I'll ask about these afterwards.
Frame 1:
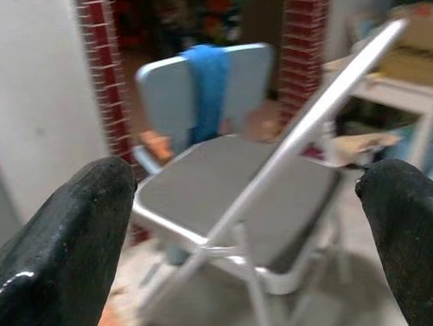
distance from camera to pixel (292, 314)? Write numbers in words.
ninety-five centimetres
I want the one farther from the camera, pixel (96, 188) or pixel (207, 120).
pixel (207, 120)
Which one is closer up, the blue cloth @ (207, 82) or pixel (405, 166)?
pixel (405, 166)
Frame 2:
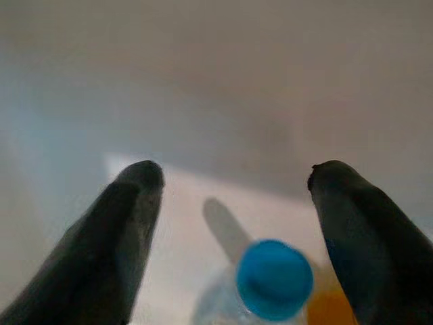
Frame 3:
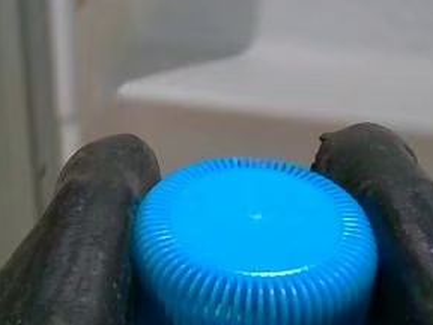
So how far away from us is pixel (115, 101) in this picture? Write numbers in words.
thirty-three centimetres
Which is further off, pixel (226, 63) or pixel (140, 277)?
pixel (226, 63)
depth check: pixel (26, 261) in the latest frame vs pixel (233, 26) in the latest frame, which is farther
pixel (233, 26) in the latest frame
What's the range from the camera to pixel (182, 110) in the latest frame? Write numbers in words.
thirty-three centimetres
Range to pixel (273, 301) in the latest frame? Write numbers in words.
six centimetres
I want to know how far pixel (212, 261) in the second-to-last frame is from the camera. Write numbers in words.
eighteen centimetres
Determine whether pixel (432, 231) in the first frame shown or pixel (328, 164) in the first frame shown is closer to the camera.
pixel (432, 231) in the first frame shown
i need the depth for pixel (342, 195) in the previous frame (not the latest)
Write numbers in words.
eight centimetres
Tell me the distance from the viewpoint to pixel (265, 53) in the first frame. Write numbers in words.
ninety-two centimetres
